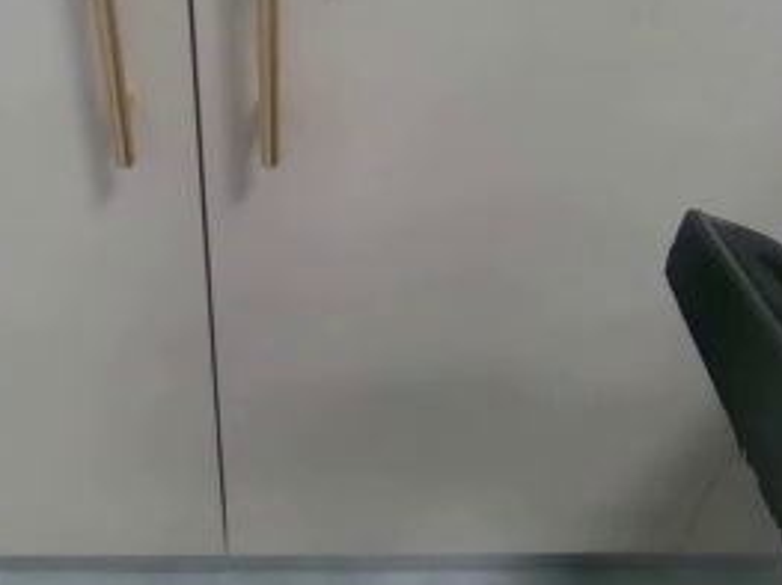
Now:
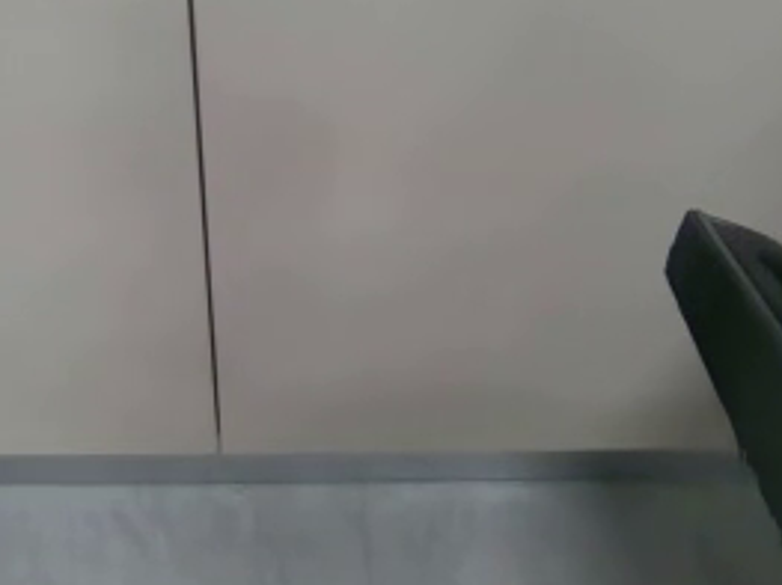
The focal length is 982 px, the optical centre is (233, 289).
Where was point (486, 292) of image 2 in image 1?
[460, 432]
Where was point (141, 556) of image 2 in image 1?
out of view
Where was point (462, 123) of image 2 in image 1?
[436, 307]
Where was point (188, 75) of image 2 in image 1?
[203, 273]
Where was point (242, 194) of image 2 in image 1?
[248, 359]
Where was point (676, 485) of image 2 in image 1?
[637, 573]
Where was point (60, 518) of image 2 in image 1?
out of view
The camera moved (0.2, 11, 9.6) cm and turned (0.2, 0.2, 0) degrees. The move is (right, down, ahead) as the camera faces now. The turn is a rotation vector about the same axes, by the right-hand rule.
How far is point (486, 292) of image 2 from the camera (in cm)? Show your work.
Same point in image 1: (460, 432)
Lens distortion: small
Without the rotation = (460, 432) rotated by (-0.2, -0.2, 0) degrees = (457, 435)
Parallax in y = 435 - 292 = 143 px
Pixels from centre = 435 - 289 = 146 px
Depth = (focal length × move down - pixels from centre × move ahead) / parallax = (982 × 11 - 146 × 9.6) / 143 = (10802 - 1401.6) / 143 = 9400.4 / 143 = 65.7 cm
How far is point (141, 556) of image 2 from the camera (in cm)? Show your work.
Same point in image 1: out of view, so can't triangulate
Depth ≈ 82.0 cm
